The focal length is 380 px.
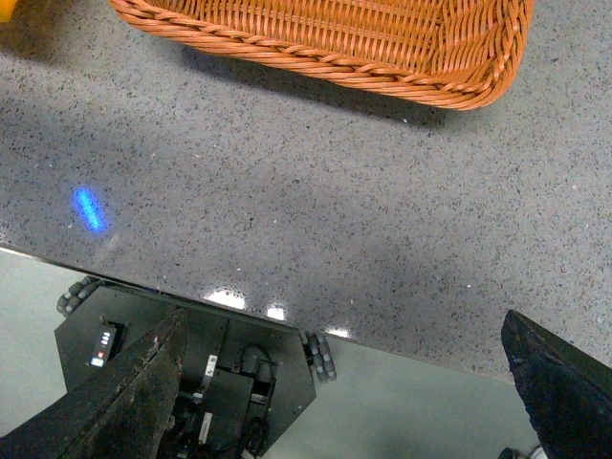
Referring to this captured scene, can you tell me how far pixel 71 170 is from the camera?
0.27 metres

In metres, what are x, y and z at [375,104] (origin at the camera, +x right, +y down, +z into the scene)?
(0.051, -0.096, 0.281)

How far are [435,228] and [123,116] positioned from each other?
0.24 meters

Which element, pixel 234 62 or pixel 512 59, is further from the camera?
pixel 234 62

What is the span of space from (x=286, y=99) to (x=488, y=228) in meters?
0.17

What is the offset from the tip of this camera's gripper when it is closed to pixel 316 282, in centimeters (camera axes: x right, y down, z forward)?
(-0.1, 1.1, 16.4)

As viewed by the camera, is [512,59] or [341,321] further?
[341,321]

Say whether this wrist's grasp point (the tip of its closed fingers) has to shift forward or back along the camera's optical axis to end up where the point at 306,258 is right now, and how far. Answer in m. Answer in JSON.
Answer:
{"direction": "forward", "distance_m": 0.165}

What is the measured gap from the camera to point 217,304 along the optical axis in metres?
0.26

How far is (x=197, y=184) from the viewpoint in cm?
26.8

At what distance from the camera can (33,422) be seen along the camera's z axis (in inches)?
2.40

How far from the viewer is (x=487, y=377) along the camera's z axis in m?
0.26

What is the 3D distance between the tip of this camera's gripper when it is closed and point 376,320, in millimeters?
172

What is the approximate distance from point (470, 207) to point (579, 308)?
0.345 ft

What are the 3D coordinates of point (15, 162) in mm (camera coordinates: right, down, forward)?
(-204, -50, 264)

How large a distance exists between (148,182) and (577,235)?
0.31 metres

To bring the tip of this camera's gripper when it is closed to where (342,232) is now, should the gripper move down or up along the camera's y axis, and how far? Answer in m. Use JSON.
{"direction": "up", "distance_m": 0.023}

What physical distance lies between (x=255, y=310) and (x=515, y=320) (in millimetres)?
188

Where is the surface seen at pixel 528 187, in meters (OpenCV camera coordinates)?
(0.164, -0.034, 0.279)

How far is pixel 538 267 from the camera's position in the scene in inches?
10.71

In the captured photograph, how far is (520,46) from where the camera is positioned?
217 mm

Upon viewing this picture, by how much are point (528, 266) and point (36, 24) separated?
0.40 metres

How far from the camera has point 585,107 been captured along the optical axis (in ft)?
0.95

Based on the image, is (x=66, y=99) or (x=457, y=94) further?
(x=66, y=99)

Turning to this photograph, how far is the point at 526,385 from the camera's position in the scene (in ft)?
0.29
